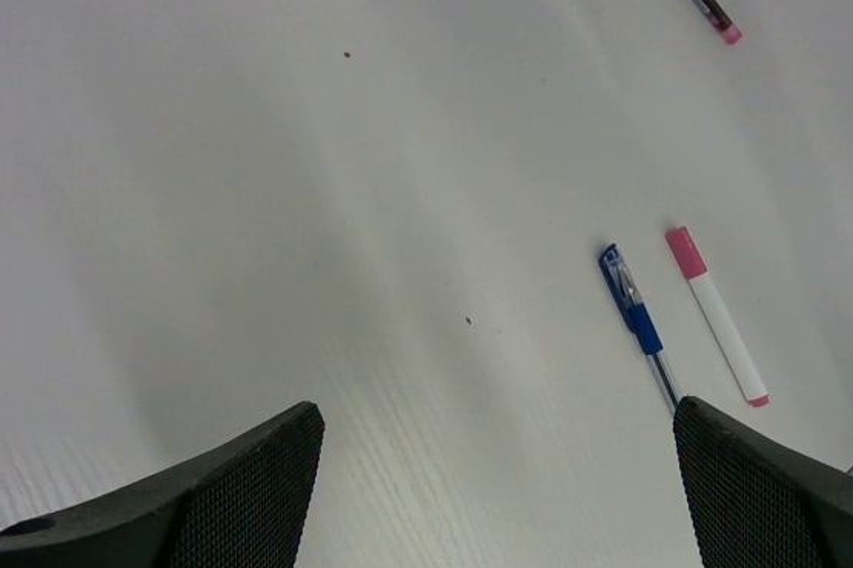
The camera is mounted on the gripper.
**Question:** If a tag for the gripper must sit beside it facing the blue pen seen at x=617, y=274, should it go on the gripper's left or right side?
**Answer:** Right.

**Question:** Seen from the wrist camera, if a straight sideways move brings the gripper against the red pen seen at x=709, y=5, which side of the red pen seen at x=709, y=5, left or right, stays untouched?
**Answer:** Right.

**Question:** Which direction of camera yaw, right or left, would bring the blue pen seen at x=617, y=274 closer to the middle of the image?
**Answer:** Right.

